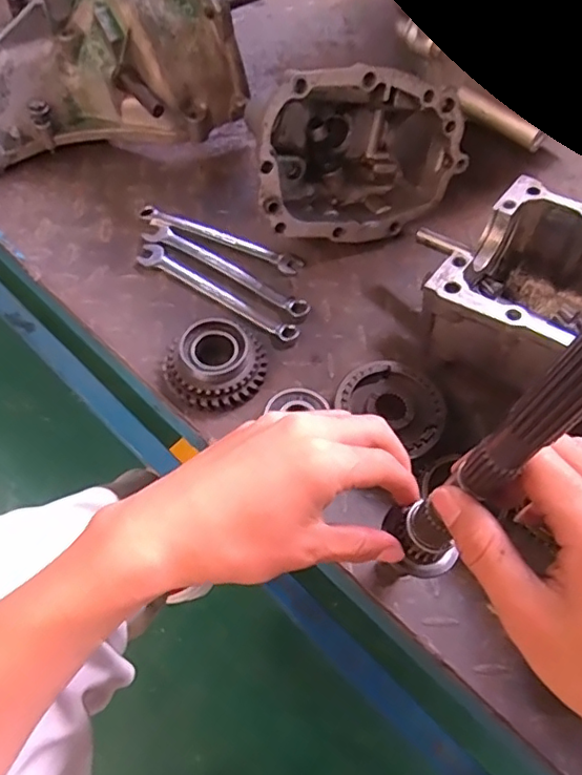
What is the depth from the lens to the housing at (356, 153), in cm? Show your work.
Opposite edges: (257, 156), (468, 156)
True span across the view ≈ 17.9 cm
Span in pixels = 468 - 257 = 211 px
Focal length ≈ 590 px
Depth = focal length × true span / span in pixels = 590 × 17.9 / 211 = 50.1 cm
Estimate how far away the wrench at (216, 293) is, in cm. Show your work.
Opposite edges: (141, 251), (298, 335)
True span across the view ≈ 14.9 cm
Span in pixels = √((298 - 141)² + (335 - 251)²) = 178 px
Depth = focal length × true span / span in pixels = 590 × 14.9 / 178 = 49.4 cm
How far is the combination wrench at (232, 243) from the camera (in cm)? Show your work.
Opposite edges: (139, 212), (301, 268)
True span across the view ≈ 14.9 cm
Span in pixels = √((301 - 139)² + (268 - 212)²) = 171 px
Depth = focal length × true span / span in pixels = 590 × 14.9 / 171 = 51.4 cm
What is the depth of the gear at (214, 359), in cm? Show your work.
Opposite edges: (162, 365), (267, 365)
True span across the view ≈ 7.9 cm
Span in pixels = 267 - 162 = 105 px
Depth = focal length × true span / span in pixels = 590 × 7.9 / 105 = 44.4 cm
